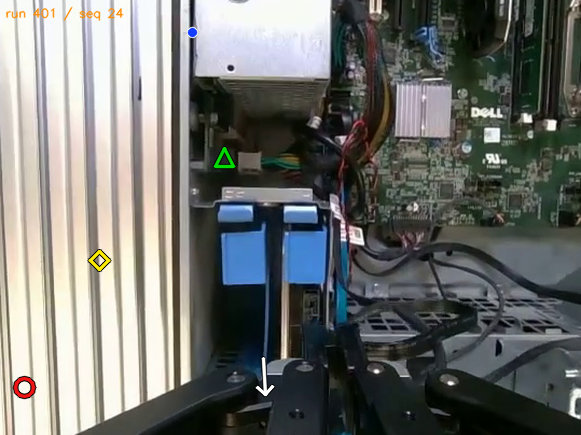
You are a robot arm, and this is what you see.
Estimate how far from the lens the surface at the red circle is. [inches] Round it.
15 inches.
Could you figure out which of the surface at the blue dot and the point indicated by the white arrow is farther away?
The surface at the blue dot.
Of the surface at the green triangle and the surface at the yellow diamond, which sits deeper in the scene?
The surface at the yellow diamond.
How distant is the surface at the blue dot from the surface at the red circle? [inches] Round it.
14 inches.
